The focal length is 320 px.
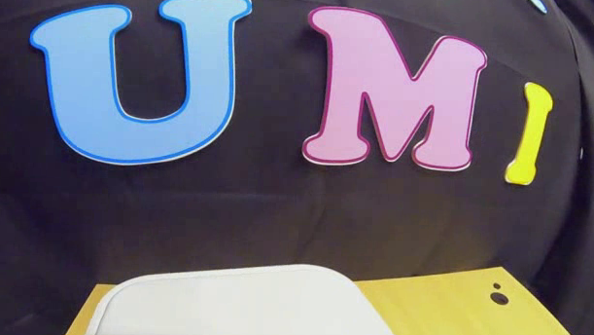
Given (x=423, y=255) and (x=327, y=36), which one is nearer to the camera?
(x=327, y=36)

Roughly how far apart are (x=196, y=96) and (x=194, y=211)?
22.8 centimetres

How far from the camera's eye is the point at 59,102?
36.4 cm

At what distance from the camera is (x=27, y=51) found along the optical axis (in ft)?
1.044

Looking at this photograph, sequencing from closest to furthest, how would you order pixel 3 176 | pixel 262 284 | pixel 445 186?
pixel 262 284 < pixel 3 176 < pixel 445 186

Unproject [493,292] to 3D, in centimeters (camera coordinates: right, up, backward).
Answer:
(56.7, -32.9, -67.4)

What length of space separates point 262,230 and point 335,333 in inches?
15.34

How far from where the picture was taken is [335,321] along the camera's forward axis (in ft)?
0.657

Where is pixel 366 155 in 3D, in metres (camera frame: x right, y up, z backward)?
(0.122, 0.028, -0.547)

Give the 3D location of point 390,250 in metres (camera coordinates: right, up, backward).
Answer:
(0.217, -0.199, -0.661)

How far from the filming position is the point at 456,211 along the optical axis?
2.146 ft

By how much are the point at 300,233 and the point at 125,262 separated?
0.359 meters

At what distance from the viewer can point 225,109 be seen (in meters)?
0.454

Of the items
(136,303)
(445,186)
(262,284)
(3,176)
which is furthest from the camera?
(445,186)

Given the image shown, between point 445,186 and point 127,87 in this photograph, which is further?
point 445,186

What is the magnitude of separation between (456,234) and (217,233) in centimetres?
56.5

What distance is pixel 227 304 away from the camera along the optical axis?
217mm

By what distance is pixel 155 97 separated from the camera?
41.1 centimetres

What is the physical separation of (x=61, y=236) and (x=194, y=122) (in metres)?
0.365

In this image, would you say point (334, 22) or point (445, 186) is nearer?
point (334, 22)

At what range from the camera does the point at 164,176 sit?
47.5 centimetres

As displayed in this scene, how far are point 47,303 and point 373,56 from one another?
34.50 inches

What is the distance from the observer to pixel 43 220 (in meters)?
0.432
